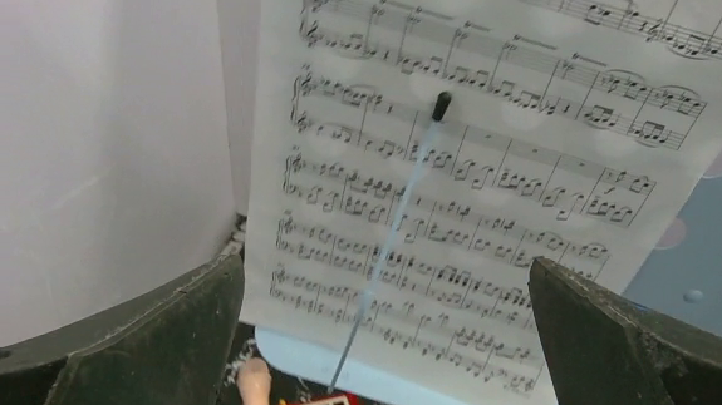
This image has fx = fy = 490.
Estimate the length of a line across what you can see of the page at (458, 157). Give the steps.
Actual size ≈ 21.4 cm
Edge pixels: (255, 145), (701, 173)
Size in pixels = sqrt((701 - 255)^2 + (173 - 145)^2) = 447 px
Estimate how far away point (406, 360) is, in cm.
31.2
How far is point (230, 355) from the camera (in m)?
0.79
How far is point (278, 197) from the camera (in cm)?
27.3
